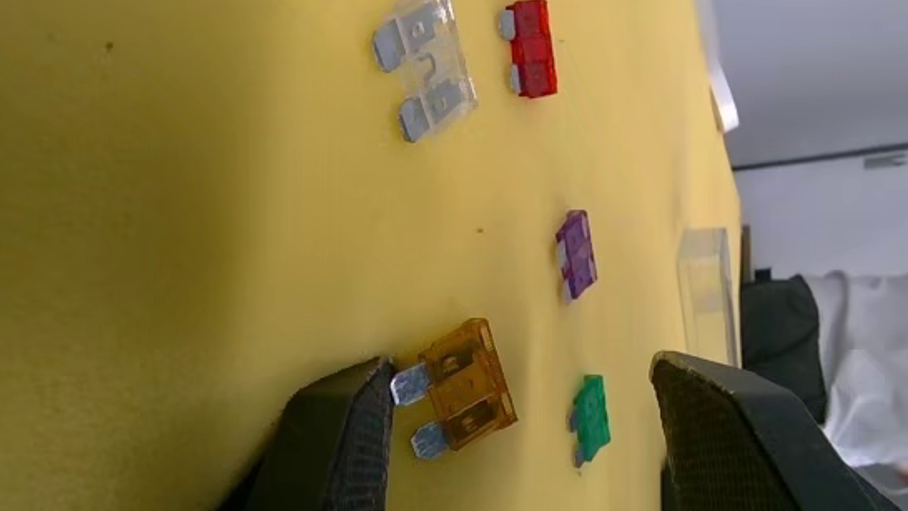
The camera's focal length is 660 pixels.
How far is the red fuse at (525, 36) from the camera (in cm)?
13.5
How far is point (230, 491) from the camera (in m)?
0.068
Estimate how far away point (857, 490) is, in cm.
6.0
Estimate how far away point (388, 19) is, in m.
0.093
